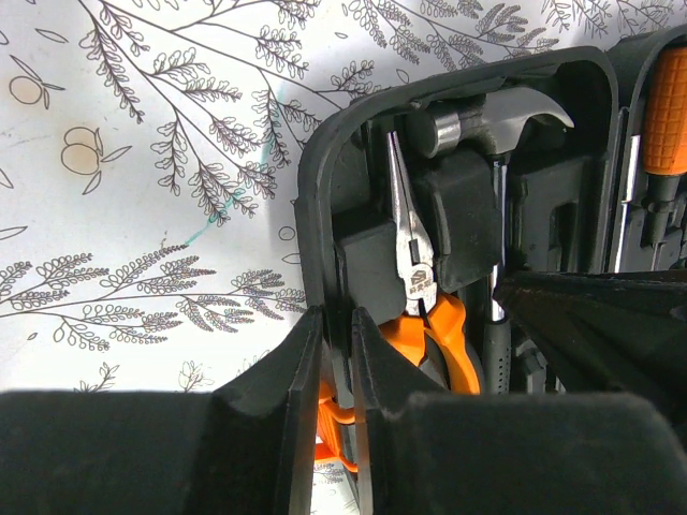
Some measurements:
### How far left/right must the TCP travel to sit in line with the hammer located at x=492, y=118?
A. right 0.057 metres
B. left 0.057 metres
A

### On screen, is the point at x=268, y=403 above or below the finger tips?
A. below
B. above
A

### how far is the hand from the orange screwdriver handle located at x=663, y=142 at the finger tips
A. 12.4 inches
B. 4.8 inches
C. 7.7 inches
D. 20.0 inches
C

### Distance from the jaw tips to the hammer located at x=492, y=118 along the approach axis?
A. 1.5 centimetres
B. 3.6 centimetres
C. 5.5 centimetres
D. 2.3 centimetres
C

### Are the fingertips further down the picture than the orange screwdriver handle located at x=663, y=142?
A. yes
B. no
A

